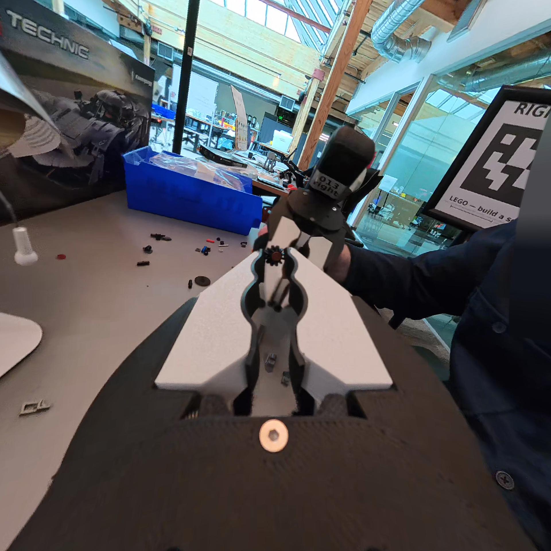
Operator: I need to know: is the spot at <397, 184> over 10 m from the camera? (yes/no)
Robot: no
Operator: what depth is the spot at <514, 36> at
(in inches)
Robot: About 85.4 in.
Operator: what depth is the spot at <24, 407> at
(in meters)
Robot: Roughly 0.164 m.
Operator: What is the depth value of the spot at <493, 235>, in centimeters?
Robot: 35.3 cm or so.
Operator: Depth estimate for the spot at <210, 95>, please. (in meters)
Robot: Maybe 4.543 m.
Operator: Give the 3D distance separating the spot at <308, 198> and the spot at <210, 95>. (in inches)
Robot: It comes to 222.0 in.
